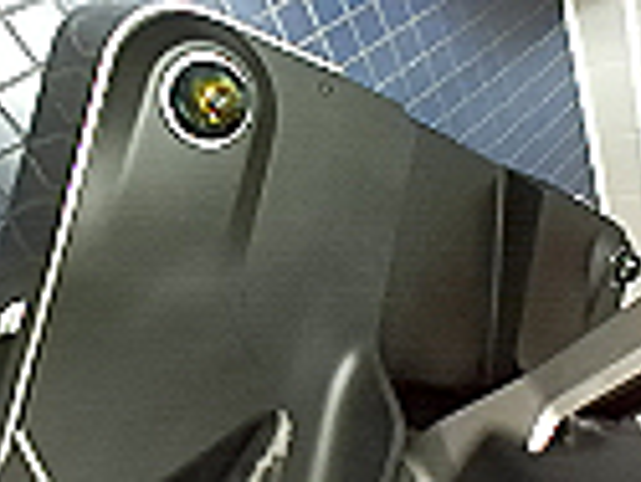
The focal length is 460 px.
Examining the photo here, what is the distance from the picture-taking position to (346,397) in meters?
0.332

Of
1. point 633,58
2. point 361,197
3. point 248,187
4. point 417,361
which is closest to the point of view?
point 248,187

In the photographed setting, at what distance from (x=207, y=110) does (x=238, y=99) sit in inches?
0.79

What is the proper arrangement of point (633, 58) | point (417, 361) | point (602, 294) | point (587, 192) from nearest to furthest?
1. point (417, 361)
2. point (602, 294)
3. point (633, 58)
4. point (587, 192)

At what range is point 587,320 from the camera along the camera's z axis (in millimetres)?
531

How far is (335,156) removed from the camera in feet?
1.092

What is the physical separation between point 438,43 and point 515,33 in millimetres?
182

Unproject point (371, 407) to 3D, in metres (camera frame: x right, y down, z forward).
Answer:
(0.037, 0.119, 0.324)

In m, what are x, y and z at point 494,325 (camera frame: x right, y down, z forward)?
(0.189, 0.092, 0.487)

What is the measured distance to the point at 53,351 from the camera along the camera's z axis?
23.0cm

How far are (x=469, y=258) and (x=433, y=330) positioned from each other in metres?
0.090

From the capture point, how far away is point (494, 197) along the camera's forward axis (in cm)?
50.4

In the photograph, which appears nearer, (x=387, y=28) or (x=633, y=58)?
(x=387, y=28)

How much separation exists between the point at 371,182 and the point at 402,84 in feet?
1.119

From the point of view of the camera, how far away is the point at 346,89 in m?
0.330

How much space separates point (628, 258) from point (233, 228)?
0.519 metres

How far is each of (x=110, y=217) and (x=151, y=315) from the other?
5.8 cm

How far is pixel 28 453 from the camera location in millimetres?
226

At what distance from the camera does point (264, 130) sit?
29.3cm

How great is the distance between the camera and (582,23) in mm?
795

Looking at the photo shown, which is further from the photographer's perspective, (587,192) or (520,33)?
(587,192)

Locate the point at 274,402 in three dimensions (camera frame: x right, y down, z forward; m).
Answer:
(-0.031, 0.108, 0.306)

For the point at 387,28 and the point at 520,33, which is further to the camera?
the point at 520,33
